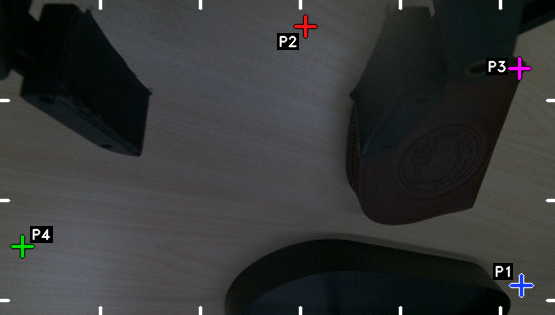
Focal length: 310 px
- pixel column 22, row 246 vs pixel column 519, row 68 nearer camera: Pixel column 519, row 68
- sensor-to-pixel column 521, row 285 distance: 13.6 inches
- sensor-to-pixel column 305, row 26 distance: 5.9 inches
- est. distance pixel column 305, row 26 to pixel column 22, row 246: 8.5 inches
